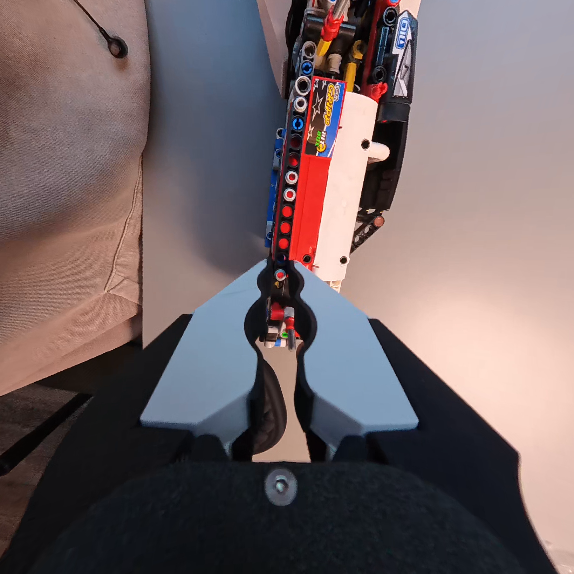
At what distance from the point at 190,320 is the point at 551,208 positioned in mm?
313

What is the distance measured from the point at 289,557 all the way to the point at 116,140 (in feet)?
0.926

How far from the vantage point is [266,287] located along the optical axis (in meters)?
0.120

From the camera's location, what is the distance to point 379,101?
0.146 m

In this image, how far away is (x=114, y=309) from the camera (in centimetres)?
28.3

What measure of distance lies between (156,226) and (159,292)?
6.7cm

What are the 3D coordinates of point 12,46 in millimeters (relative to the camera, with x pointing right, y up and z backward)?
(-162, 142, -164)

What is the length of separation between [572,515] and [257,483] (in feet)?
1.585

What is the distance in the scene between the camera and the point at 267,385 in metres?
0.294

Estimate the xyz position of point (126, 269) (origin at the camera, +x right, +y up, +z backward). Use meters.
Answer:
(-0.162, 0.017, -0.279)

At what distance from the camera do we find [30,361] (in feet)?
0.724

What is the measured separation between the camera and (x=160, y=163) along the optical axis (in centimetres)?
26.3

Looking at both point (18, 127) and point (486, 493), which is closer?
point (486, 493)

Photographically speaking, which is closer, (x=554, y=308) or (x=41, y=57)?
(x=41, y=57)

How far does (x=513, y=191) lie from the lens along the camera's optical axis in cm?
24.7

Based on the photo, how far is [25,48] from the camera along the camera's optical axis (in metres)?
0.169

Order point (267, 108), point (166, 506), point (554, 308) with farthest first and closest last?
point (554, 308) → point (267, 108) → point (166, 506)

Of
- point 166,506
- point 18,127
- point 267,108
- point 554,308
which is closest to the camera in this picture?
point 166,506

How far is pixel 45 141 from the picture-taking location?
18.6 centimetres

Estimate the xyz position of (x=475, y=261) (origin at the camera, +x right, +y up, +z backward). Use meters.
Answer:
(0.173, 0.023, -0.264)

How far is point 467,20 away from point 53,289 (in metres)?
0.381

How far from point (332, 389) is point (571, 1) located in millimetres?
339

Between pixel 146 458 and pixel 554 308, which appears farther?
pixel 554 308
